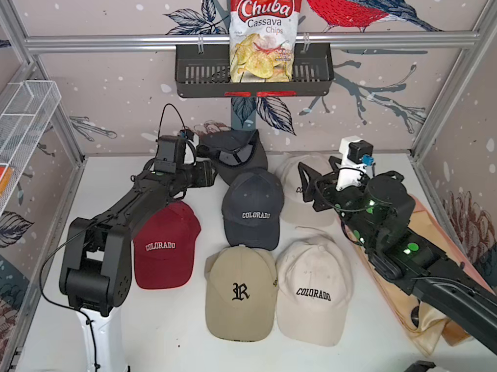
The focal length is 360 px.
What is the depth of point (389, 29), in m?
0.969
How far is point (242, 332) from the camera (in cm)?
84.9
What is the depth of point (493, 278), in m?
0.919
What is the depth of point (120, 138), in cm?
123.0
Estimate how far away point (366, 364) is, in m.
0.813
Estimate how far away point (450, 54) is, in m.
1.017
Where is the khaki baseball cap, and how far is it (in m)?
(241, 281), 0.858 m
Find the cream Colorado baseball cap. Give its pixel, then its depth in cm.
(315, 281), 86.2 cm
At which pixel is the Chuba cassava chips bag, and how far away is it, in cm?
(263, 12), 86.2 cm
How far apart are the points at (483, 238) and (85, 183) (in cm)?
118.8
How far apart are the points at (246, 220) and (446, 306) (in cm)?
56.0
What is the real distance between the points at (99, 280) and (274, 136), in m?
0.846
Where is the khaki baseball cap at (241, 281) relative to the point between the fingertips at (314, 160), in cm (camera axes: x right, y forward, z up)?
-14.3, 13.9, -28.1
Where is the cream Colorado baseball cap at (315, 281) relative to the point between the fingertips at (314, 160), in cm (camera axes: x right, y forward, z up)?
3.7, 14.3, -28.3
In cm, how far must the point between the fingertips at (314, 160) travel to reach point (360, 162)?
14.4
